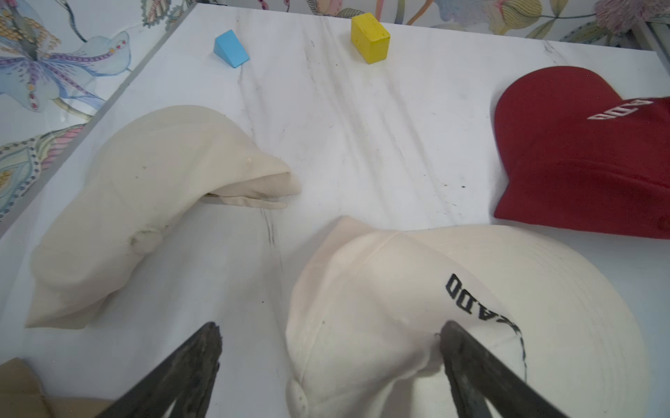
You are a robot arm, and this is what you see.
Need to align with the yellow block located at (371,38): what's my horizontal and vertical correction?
Right: 2.0 inches; up: 5.1 inches
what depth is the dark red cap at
Approx. 7.5 inches
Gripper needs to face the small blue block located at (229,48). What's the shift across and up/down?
Left: 5.5 inches; up: 4.7 inches
